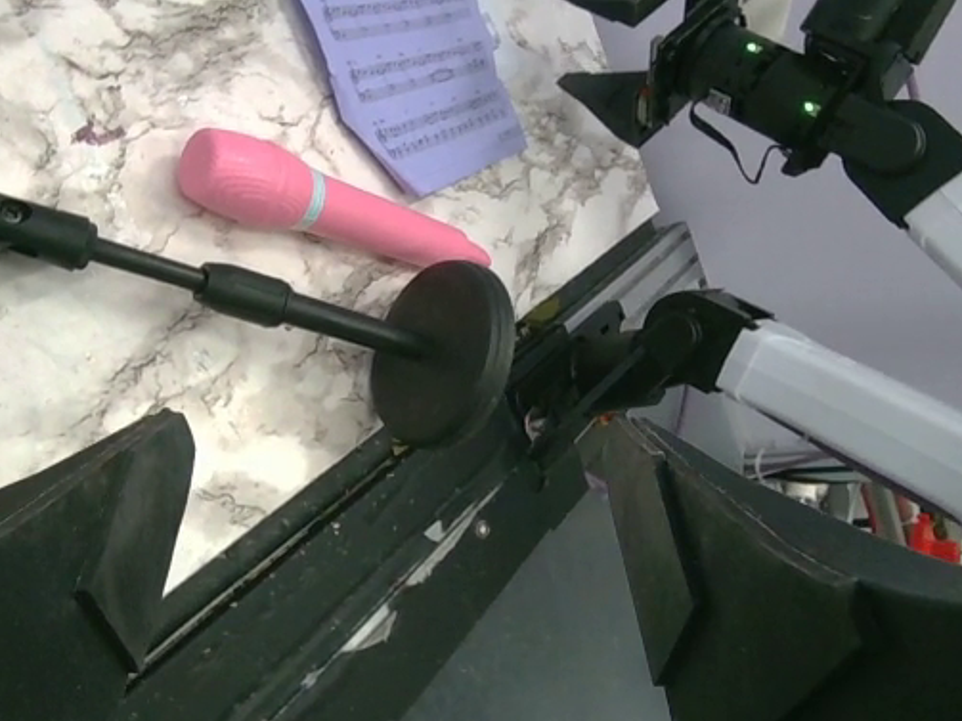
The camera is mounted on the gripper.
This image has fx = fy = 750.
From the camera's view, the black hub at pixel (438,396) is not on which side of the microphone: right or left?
Left
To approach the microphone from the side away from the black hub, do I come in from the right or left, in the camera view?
Left
